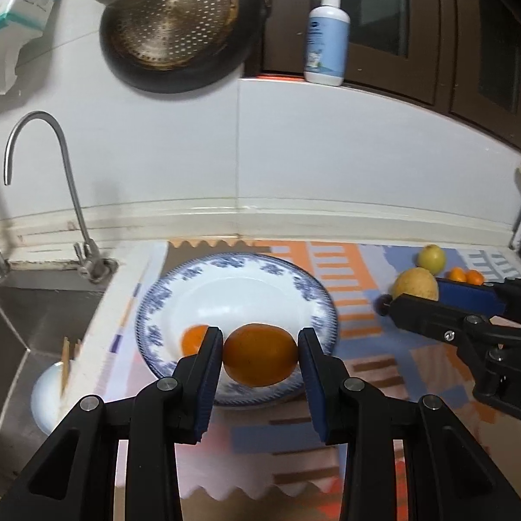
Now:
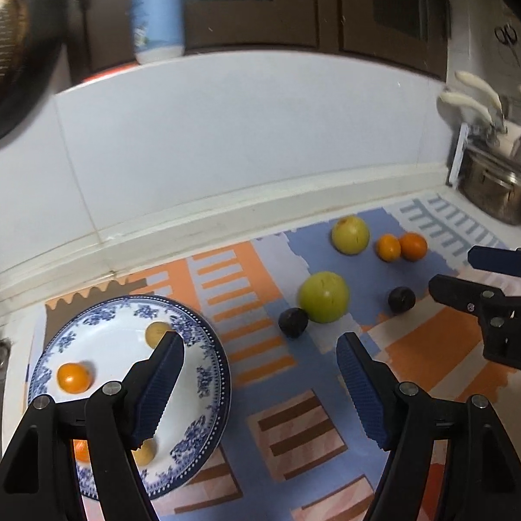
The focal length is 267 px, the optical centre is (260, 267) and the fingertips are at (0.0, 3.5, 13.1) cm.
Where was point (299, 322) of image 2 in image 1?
[391, 306]
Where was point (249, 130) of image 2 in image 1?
[375, 159]
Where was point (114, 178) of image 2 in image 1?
[267, 161]
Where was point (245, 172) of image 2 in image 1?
[364, 190]
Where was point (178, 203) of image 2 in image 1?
[307, 198]
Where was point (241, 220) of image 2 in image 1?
[351, 226]
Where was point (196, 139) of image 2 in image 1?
[336, 153]
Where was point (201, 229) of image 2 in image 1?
[319, 224]
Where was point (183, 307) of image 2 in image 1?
[306, 273]
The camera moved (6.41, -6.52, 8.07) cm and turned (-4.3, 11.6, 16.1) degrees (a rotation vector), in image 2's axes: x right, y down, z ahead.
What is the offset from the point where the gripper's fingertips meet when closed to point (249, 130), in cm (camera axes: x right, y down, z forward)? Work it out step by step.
In image 1: (375, 159)
Lens distortion: too large to triangulate
Depth ≈ 30.2 cm
Right of the camera ≈ -1.4 cm
Down from the camera ≈ -17.2 cm
Offset = (right, down, depth) - fingertips = (-1.4, -17.2, 30.2) - (0.0, 3.5, 13.1) = (-1.4, -20.7, 17.1) cm
Between the fingers? no
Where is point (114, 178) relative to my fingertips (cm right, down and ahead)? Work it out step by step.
In image 1: (267, 161)
Lens distortion: too large to triangulate
Depth ≈ 27.0 cm
Right of the camera ≈ -17.3 cm
Down from the camera ≈ -10.6 cm
Offset = (right, down, depth) - fingertips = (-17.3, -10.6, 27.0) - (0.0, 3.5, 13.1) = (-17.3, -14.1, 13.9) cm
Between the fingers? no
